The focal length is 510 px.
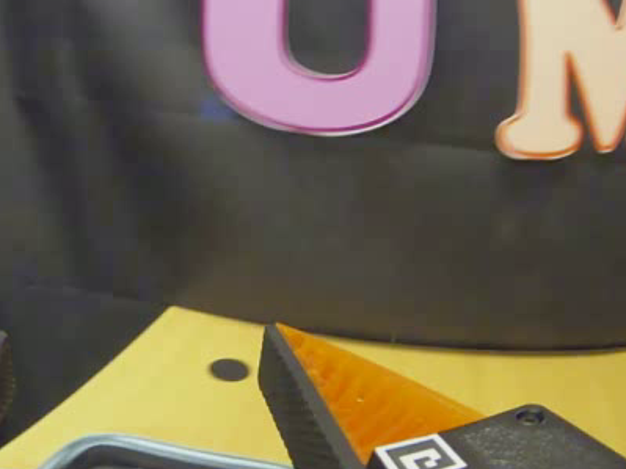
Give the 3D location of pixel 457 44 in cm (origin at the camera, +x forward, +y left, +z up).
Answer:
(53.6, -18.3, 23.1)

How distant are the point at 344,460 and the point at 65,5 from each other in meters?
0.703

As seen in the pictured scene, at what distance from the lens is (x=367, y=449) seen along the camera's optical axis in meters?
0.094

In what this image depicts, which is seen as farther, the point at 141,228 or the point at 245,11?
the point at 141,228

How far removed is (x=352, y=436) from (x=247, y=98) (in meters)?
0.543

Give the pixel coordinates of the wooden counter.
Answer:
(595,403)

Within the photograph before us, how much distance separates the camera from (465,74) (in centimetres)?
54.9

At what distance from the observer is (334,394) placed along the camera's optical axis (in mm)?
118

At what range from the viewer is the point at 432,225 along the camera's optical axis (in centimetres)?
62.3

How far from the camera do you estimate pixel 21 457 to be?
359 millimetres

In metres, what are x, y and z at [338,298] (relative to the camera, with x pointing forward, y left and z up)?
(0.680, -0.037, -0.098)

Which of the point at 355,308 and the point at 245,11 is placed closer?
the point at 245,11

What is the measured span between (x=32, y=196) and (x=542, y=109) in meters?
0.720

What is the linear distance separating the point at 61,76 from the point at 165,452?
1.840 ft

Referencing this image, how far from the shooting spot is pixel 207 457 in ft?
1.172

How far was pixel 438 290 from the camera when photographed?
657 mm

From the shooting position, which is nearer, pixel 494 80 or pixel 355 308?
pixel 494 80

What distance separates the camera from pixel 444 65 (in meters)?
0.546
